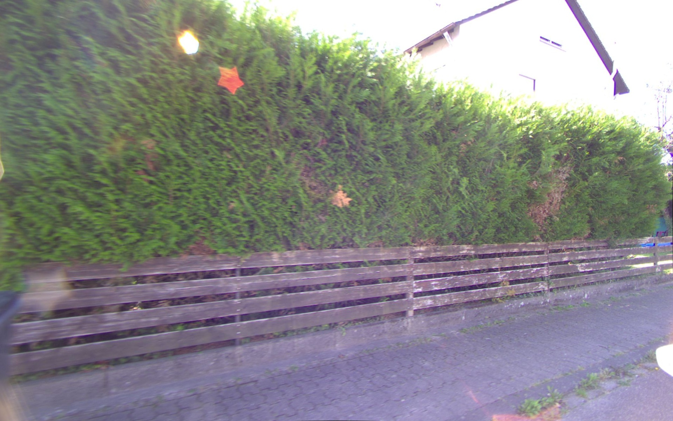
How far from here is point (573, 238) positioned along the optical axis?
241 inches

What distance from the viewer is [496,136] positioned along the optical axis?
4.63 meters

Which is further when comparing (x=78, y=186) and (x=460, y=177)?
(x=460, y=177)

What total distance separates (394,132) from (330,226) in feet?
3.89

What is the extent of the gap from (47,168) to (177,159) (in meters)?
0.81

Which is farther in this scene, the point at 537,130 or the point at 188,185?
the point at 537,130

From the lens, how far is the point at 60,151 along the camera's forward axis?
2.41m

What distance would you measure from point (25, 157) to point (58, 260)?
2.33ft

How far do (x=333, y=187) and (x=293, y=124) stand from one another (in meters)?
0.76

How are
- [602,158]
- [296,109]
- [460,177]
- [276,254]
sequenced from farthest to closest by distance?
[602,158] > [460,177] > [276,254] > [296,109]

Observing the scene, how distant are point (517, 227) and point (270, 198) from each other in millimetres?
3844

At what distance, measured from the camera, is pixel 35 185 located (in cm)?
233

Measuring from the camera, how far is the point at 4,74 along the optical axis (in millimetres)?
2174

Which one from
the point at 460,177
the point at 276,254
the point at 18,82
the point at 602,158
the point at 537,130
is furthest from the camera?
the point at 602,158

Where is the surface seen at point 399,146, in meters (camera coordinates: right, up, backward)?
(0.68, 0.72, -3.89)

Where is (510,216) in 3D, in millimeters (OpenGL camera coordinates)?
(2486, -46, -5012)

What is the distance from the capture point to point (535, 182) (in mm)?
4923

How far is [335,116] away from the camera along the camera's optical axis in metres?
3.42

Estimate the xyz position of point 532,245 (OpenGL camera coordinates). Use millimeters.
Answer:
(3120, -507, -5564)

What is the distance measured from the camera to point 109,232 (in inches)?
102

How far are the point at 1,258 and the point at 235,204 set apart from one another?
1.58 meters

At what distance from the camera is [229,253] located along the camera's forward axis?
10.0ft

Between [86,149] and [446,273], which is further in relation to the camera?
[446,273]
